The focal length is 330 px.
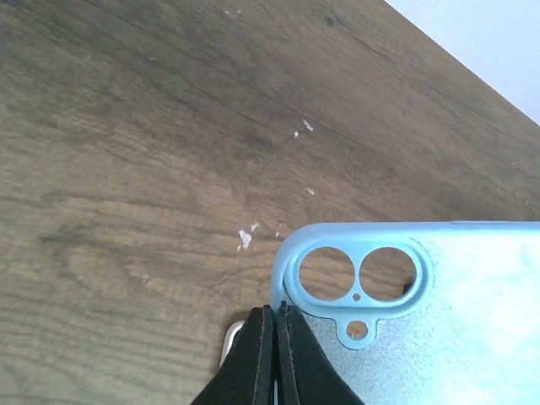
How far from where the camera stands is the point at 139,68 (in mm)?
276

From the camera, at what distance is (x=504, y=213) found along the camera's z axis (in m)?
0.499

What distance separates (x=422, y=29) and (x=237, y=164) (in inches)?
14.63

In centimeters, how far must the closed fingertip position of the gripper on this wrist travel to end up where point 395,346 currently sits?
3.7

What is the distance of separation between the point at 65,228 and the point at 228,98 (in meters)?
0.175

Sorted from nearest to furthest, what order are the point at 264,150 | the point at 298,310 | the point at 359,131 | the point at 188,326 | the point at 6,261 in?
the point at 298,310 → the point at 6,261 → the point at 188,326 → the point at 264,150 → the point at 359,131

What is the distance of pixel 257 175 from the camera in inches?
12.27

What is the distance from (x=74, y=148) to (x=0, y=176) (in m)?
0.049

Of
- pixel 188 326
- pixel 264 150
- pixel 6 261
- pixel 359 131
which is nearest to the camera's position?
pixel 6 261

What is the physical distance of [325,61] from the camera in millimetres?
376

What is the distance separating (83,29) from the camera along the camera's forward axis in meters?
0.260

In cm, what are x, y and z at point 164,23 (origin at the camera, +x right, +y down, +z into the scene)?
(-9.7, -16.3, 29.3)

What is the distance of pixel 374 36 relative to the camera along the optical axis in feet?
1.388

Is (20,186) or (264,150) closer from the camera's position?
(20,186)

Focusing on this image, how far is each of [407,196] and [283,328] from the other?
362mm

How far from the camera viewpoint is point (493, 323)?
0.100 meters

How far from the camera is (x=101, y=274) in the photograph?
239 millimetres

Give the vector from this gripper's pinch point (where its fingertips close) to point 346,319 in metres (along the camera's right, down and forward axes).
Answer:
(0.021, -0.001, 0.001)

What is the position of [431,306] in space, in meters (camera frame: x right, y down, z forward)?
(0.048, 0.031, 0.099)

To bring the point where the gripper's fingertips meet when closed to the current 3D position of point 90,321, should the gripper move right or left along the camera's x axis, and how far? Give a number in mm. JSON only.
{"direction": "left", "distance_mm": 129}

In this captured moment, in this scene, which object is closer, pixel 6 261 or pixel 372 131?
pixel 6 261

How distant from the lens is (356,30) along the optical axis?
16.11 inches

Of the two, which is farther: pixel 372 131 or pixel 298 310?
pixel 372 131

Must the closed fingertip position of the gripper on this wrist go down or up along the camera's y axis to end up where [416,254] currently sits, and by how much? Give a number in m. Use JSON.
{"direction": "up", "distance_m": 0.020}

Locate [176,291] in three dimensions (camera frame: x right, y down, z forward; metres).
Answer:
(-0.076, 0.068, 0.261)

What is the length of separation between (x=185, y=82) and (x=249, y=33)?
9.4 cm

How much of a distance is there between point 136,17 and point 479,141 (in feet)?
1.596
